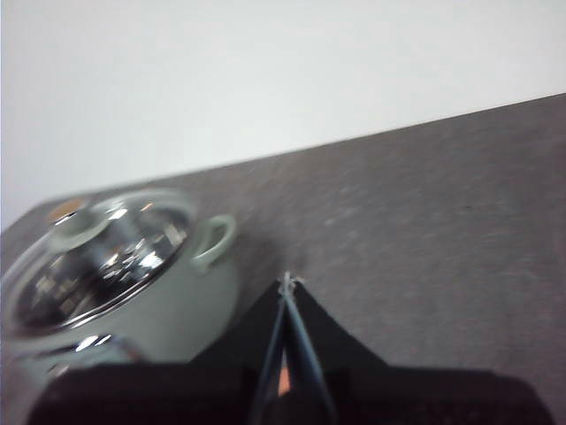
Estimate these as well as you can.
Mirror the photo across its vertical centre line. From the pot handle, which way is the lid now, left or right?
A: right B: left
A
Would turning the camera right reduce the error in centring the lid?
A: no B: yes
A
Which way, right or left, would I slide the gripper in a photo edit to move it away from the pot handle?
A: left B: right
B
